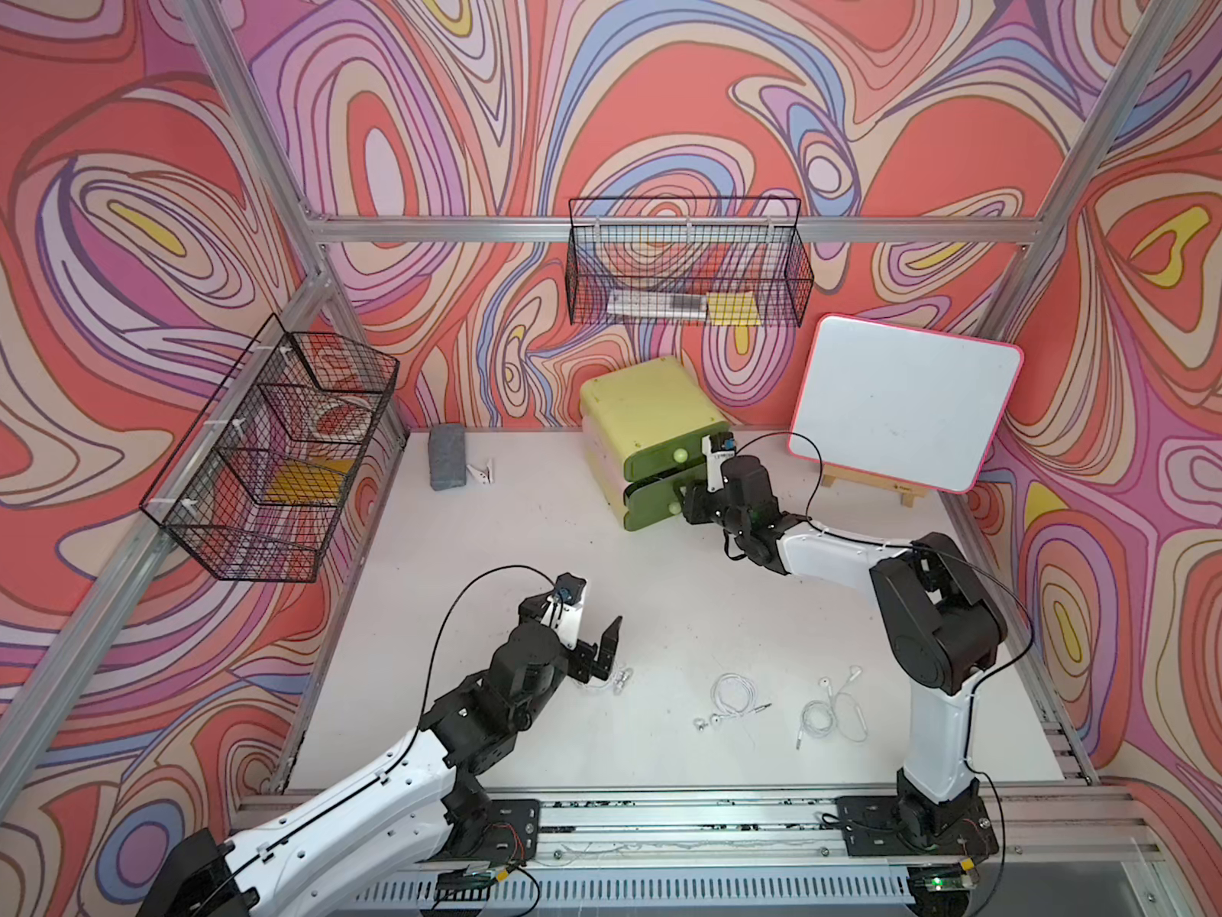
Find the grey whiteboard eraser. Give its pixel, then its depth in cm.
(447, 460), 113.7 cm
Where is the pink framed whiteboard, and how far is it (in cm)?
(920, 407), 107.3 cm
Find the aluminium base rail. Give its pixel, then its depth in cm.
(691, 855), 74.1 cm
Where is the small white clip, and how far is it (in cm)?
(486, 475), 111.6 cm
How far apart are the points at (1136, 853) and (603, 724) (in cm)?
72.7
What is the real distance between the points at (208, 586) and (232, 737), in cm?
21.5
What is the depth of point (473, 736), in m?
0.57
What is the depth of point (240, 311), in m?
0.78
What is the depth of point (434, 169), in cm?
85.9
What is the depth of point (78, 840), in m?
0.56
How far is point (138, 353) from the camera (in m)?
0.62
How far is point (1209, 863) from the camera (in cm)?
67.4
